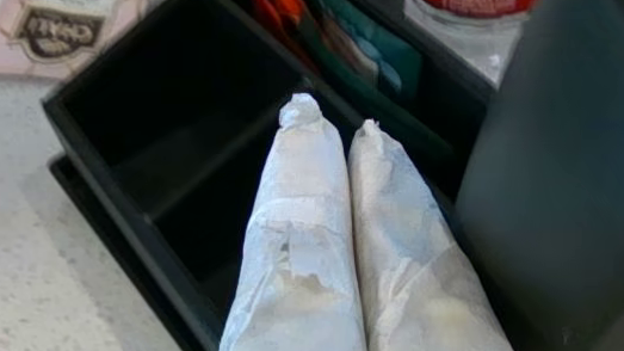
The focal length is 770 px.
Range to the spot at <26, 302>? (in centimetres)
32.0 cm
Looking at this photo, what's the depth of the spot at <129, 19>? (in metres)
0.424 m
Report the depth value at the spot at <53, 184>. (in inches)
14.1 in
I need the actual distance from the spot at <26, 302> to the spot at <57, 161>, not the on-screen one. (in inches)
2.8 in
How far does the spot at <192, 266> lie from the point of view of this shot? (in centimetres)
30.7 cm
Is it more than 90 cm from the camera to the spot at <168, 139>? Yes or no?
no
